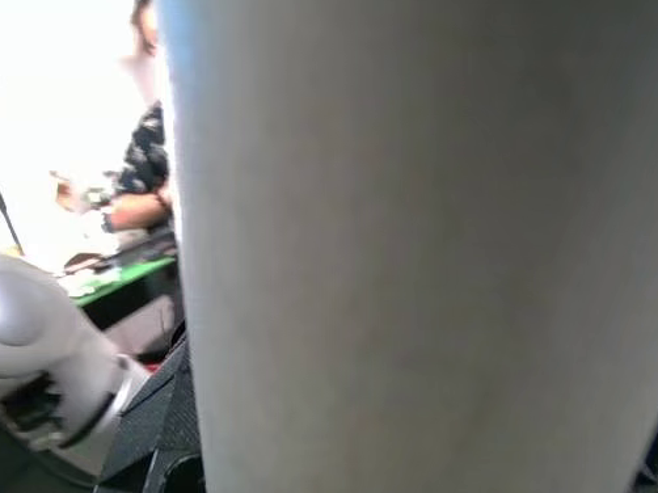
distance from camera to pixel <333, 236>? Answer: Looks like 0.044 m.
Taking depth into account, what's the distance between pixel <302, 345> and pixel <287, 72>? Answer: Straight line: 0.024 m.
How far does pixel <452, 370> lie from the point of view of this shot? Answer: The depth is 0.047 m.
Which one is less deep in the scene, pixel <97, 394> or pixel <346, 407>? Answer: Pixel <346, 407> is nearer.
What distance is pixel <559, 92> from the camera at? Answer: 0.039 m.
